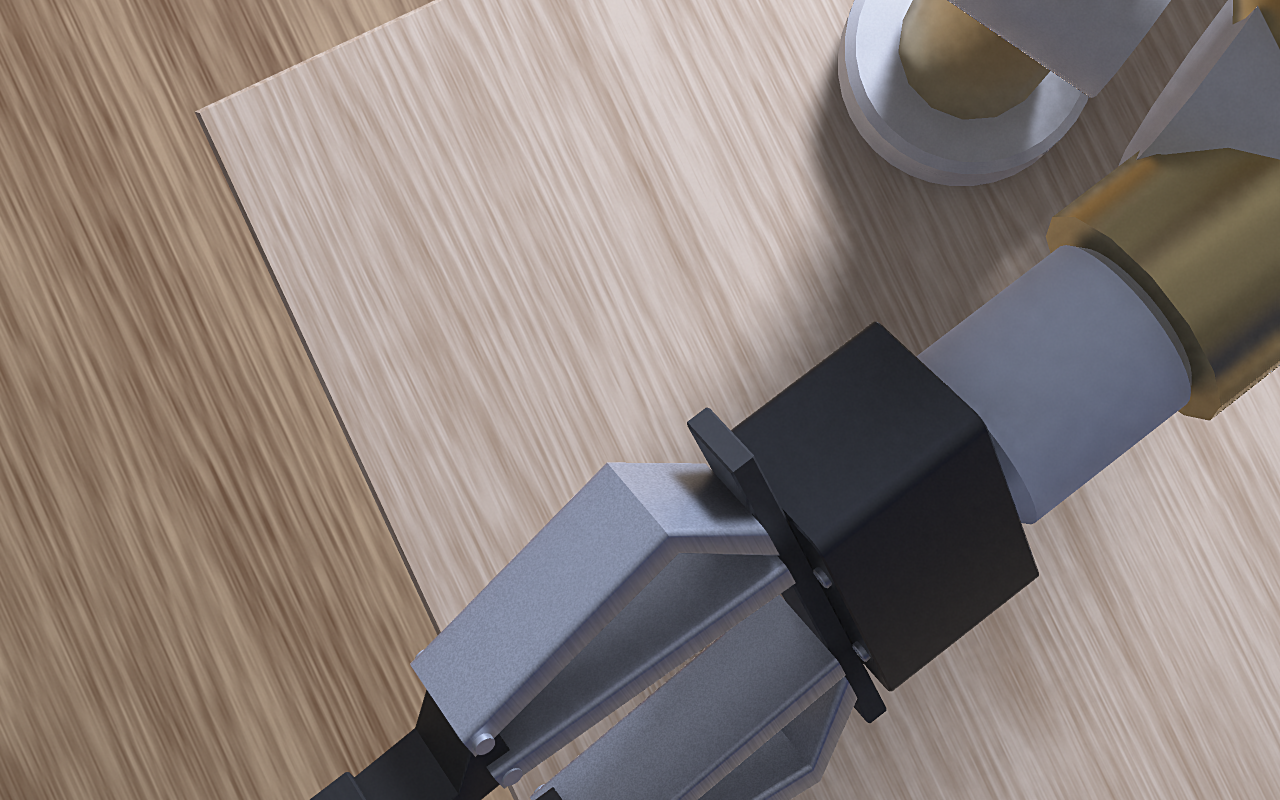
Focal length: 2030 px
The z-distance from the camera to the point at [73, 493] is 69.4 inches.
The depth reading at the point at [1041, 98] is 31.4 inches.
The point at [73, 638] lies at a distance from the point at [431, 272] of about 41.1 inches.
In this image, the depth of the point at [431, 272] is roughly 32.6 inches.
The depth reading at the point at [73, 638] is 69.0 inches.
